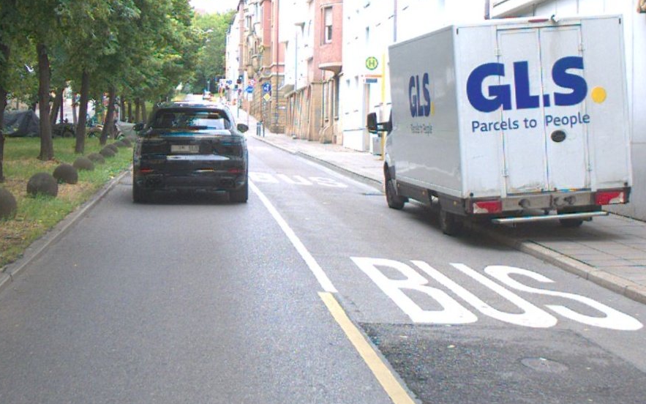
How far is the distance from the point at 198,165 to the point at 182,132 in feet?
1.96

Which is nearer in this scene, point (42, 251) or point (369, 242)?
point (42, 251)

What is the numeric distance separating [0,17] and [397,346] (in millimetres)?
12967

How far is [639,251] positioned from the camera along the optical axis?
1433cm

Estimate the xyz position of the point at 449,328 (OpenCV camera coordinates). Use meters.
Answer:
(0.96, 0.92, 9.27)

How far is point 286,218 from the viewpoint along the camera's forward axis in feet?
59.3

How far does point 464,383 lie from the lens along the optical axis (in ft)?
24.1

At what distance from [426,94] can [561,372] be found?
32.6 feet

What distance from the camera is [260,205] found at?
2034 cm

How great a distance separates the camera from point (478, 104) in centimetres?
1513

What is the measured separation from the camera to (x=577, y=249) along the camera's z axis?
47.6 ft

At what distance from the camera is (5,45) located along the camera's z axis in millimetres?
19311

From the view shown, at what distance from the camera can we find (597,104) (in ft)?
50.3

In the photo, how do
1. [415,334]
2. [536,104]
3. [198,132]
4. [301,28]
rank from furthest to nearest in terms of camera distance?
[301,28], [198,132], [536,104], [415,334]

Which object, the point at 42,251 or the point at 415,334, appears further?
the point at 42,251

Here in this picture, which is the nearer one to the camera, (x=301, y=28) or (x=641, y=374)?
(x=641, y=374)

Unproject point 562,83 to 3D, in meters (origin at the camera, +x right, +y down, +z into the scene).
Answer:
(3.03, -1.44, 15.25)

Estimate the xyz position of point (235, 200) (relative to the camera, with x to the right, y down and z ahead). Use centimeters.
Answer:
(-147, -2, 1983)

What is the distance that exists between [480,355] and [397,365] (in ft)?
2.29

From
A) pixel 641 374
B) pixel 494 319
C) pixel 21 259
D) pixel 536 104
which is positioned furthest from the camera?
pixel 536 104

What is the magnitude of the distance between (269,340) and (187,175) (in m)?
10.8

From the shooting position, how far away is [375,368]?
7.64 meters

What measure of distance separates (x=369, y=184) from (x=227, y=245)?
1469cm
